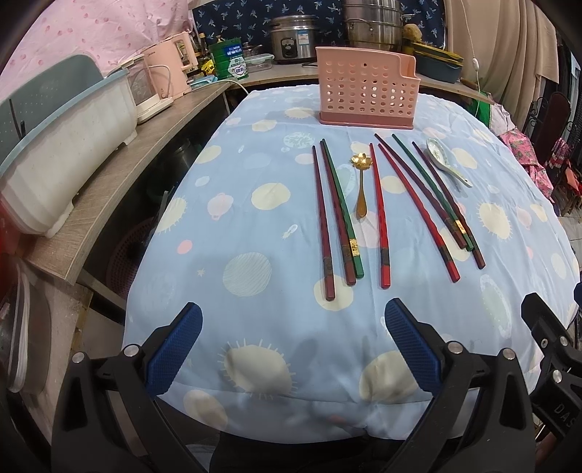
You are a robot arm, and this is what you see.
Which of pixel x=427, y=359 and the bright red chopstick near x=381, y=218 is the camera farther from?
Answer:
bright red chopstick near x=381, y=218
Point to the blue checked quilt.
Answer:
blue checked quilt not found
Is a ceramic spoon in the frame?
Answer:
yes
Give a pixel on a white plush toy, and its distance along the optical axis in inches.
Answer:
not found
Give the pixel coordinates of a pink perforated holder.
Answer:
x=366, y=87
